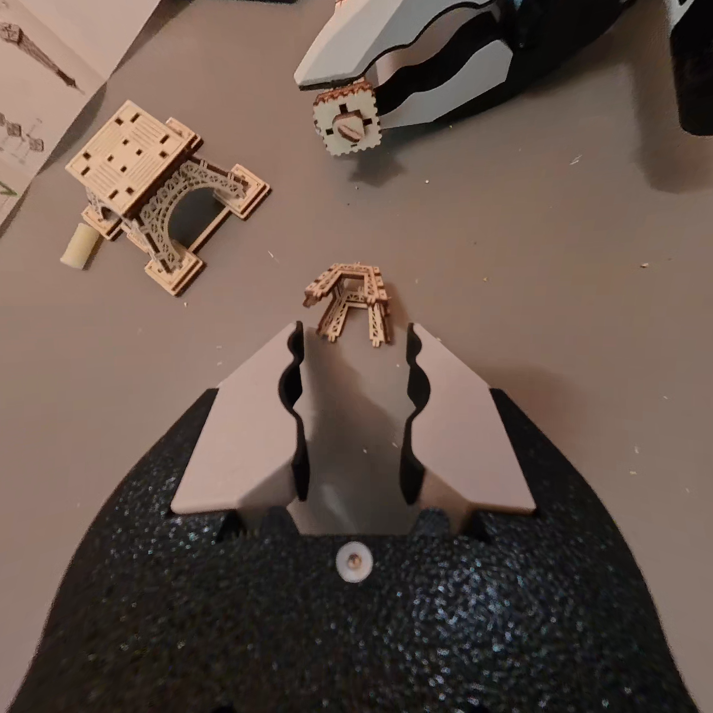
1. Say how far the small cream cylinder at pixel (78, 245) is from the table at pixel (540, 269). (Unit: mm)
Approx. 257 mm.
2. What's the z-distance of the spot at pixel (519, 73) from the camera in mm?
Approx. 156 mm.
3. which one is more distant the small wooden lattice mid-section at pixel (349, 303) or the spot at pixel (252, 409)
The small wooden lattice mid-section at pixel (349, 303).
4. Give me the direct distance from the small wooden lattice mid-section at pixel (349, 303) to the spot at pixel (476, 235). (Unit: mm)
Approx. 78 mm.
